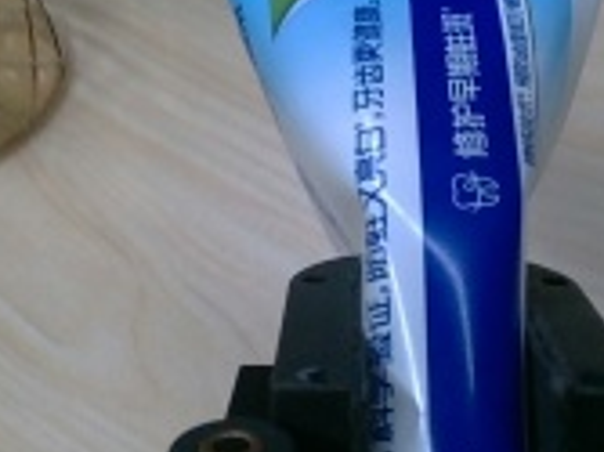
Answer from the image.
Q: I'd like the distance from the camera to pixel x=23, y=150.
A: 24.5 centimetres
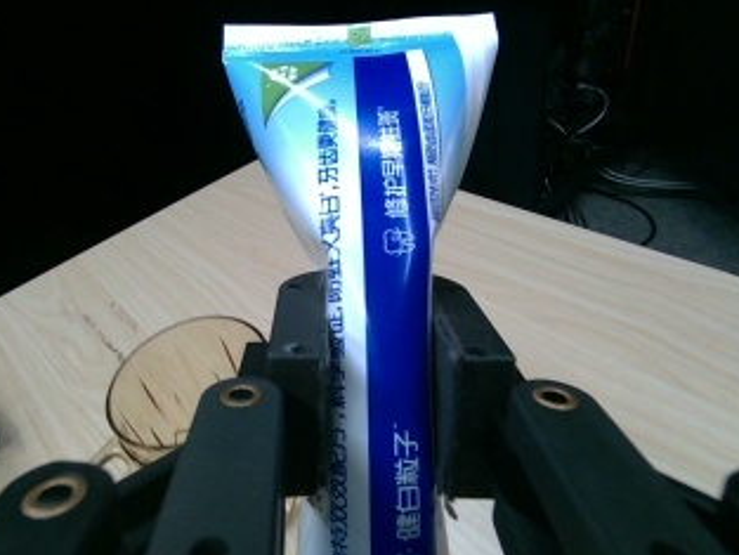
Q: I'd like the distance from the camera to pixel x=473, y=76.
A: 9.1 centimetres
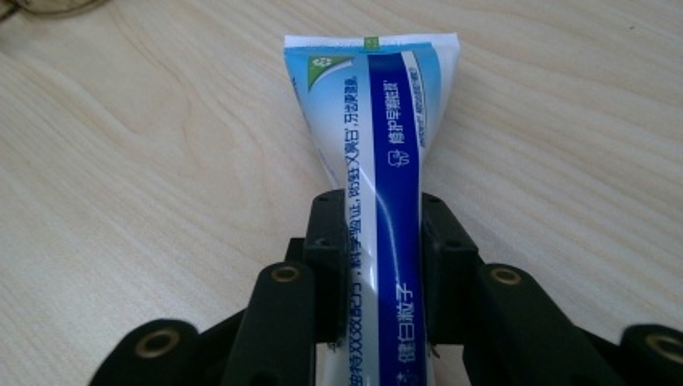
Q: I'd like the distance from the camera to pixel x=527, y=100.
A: 13.5 centimetres
